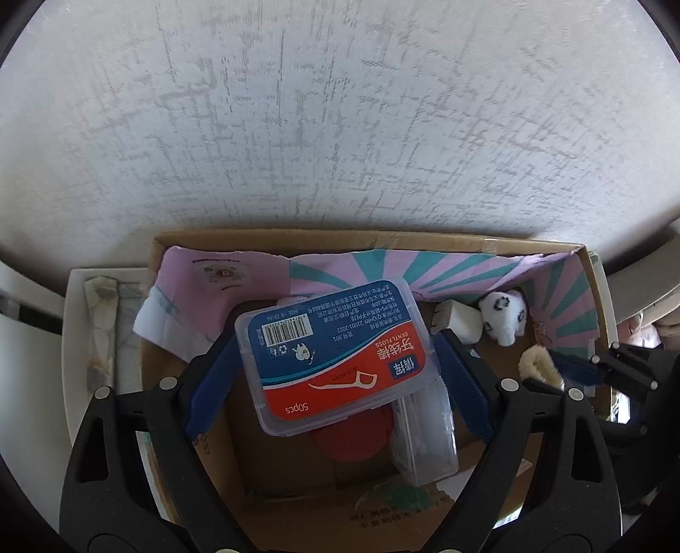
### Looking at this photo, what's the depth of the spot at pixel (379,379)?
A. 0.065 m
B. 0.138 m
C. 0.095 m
C.

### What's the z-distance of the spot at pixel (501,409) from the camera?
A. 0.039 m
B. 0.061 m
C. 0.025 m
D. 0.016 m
B.

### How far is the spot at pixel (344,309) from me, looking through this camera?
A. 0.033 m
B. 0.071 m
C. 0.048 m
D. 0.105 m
D.

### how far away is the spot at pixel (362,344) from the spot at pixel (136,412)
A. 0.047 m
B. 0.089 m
B.

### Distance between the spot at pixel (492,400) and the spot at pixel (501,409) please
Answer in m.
0.005 m

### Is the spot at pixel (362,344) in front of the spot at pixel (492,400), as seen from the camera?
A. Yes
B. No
B.

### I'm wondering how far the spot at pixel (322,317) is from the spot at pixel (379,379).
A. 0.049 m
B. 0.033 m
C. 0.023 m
B.

